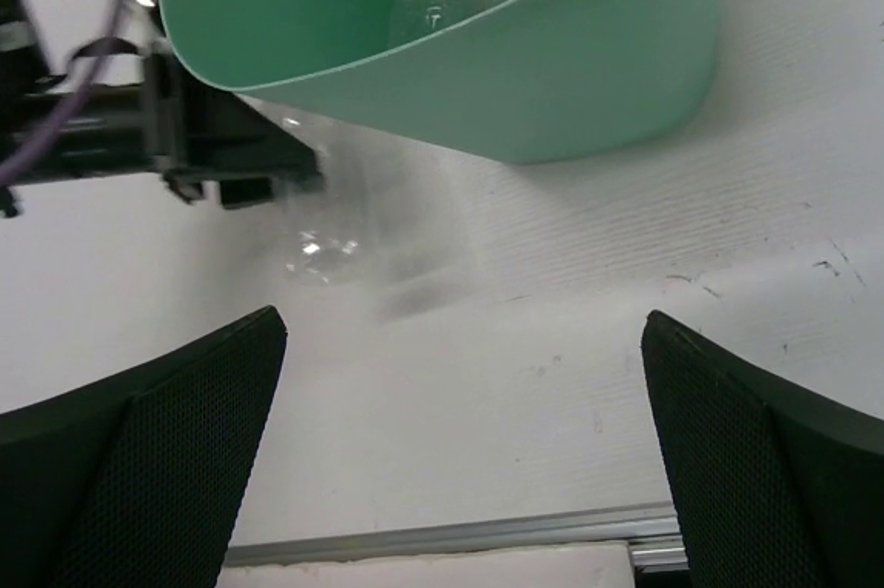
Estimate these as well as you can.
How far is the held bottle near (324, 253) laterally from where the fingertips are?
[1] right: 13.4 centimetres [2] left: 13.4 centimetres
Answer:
2
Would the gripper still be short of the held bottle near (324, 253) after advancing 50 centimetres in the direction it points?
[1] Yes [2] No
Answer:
2
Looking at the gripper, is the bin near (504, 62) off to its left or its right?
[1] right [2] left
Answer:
1
